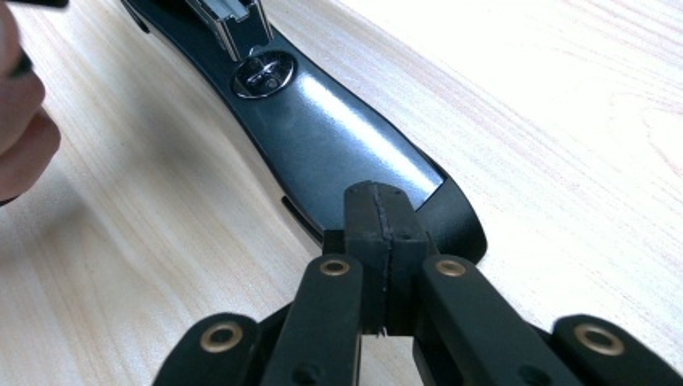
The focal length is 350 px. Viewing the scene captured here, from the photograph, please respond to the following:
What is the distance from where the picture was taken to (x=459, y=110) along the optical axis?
148 millimetres

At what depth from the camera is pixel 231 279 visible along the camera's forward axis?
127 mm

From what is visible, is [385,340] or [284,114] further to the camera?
[284,114]

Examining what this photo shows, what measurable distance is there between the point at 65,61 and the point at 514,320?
0.763 feet

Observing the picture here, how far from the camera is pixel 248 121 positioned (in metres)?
0.135

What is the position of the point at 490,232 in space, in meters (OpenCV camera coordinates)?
(0.053, 0.014, 0.125)

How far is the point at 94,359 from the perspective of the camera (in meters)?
0.119

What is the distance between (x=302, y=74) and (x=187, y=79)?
6.5cm

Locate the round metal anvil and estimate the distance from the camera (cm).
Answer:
[264, 76], 14.2 cm

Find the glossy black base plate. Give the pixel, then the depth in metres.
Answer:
(339, 145), 0.126 metres

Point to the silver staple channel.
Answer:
(223, 7)

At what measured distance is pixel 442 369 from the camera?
0.206ft

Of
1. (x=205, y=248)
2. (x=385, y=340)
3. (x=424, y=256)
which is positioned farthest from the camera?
(x=205, y=248)

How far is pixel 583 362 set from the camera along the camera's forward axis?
5.2 cm

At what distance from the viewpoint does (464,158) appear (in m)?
0.138

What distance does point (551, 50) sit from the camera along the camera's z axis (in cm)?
15.6

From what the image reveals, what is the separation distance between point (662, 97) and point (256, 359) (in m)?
0.180

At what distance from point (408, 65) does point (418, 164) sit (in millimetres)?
64

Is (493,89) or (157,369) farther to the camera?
(493,89)

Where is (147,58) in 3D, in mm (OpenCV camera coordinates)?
(-99, -69, 178)
